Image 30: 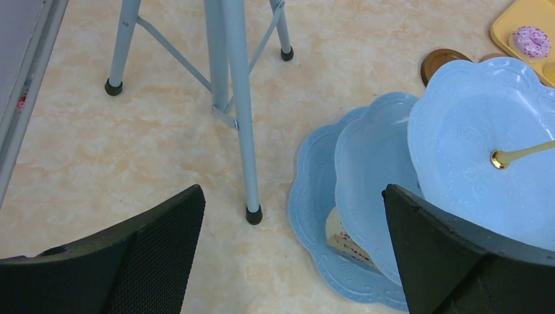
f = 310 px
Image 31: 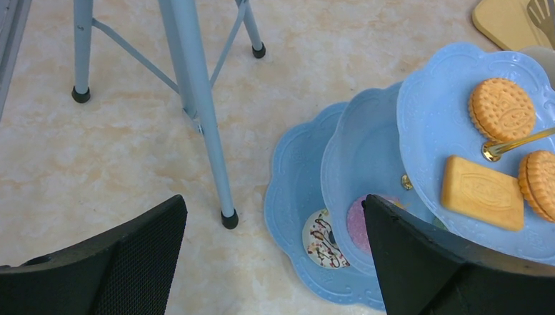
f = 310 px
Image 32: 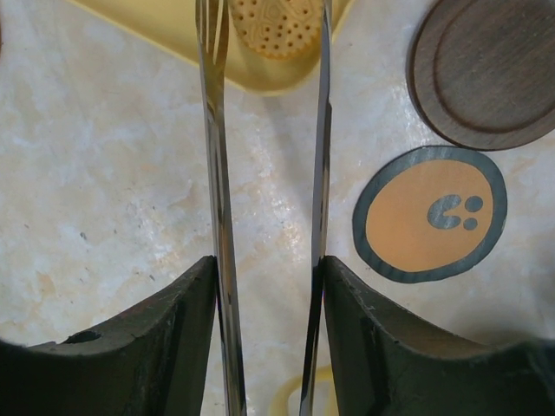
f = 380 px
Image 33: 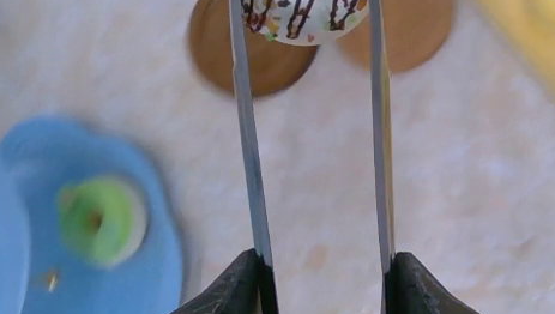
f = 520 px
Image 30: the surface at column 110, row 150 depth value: 0.39 metres
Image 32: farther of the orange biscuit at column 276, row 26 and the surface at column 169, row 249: the surface at column 169, row 249
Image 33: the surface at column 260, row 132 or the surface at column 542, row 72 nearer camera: the surface at column 542, row 72
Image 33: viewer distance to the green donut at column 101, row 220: 0.41 metres
